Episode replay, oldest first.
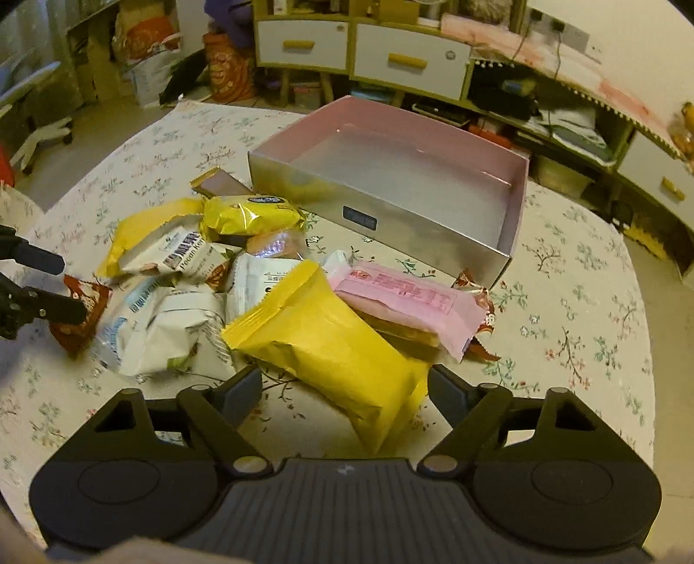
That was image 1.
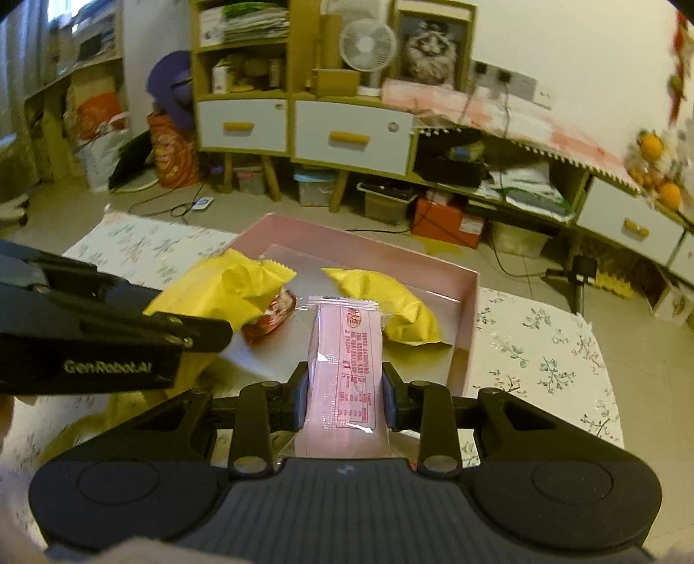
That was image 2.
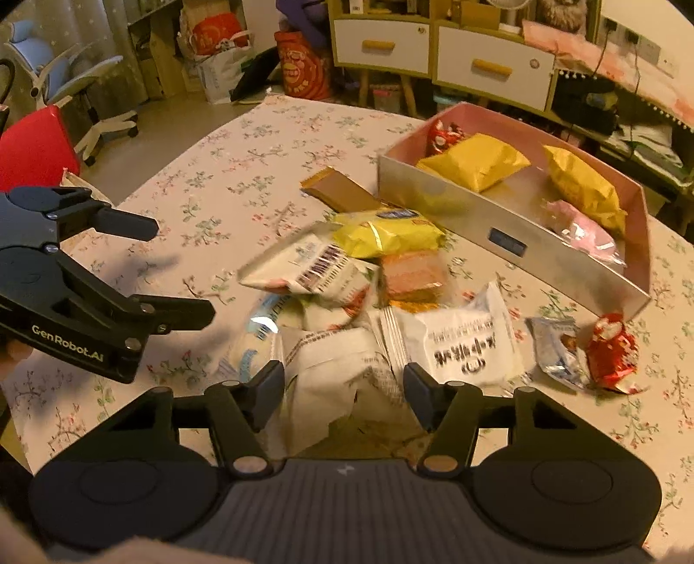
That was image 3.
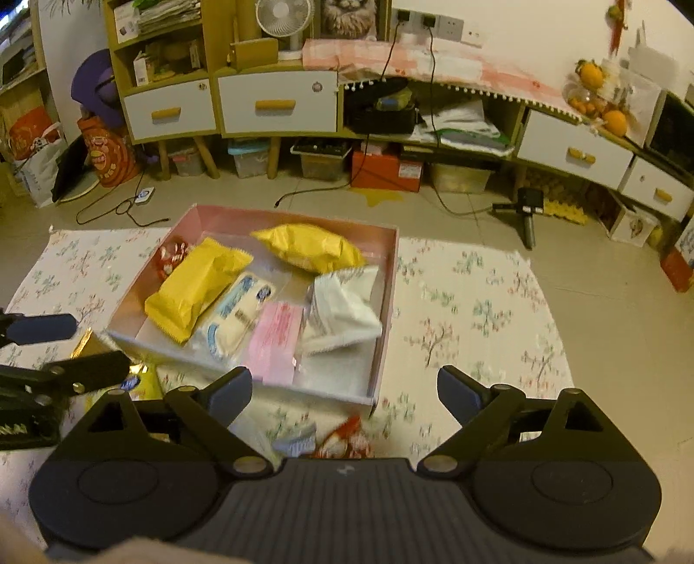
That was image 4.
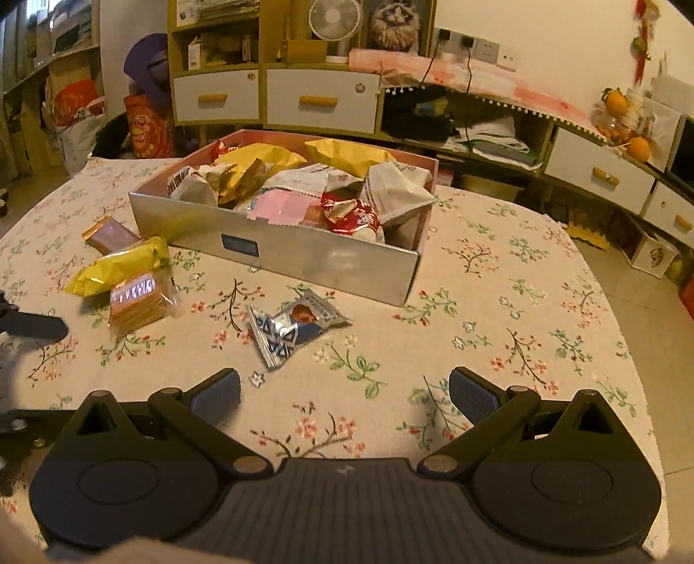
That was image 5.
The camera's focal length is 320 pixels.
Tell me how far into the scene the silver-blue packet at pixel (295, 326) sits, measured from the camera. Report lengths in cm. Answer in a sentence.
From the lens, the silver-blue packet at pixel (295, 326) is about 18.1 centimetres away.
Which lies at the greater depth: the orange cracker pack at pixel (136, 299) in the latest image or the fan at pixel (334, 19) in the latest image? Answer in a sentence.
Comparing how far the orange cracker pack at pixel (136, 299) in the latest image and the fan at pixel (334, 19) in the latest image are from the camera, the farther is the fan.
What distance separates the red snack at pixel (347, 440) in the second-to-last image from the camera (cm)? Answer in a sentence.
The camera is separated from the red snack at pixel (347, 440) in the second-to-last image by 21.2 centimetres.
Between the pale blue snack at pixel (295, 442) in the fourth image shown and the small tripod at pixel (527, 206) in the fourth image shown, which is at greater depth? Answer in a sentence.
Looking at the pale blue snack at pixel (295, 442) in the fourth image shown and the small tripod at pixel (527, 206) in the fourth image shown, the one further back is the small tripod.
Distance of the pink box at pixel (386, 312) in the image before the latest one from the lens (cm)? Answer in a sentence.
The distance between the lens and the pink box at pixel (386, 312) in the image before the latest one is 27.3 centimetres.
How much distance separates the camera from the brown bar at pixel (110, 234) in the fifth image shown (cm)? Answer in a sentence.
The brown bar at pixel (110, 234) in the fifth image shown is at a depth of 25.4 centimetres.
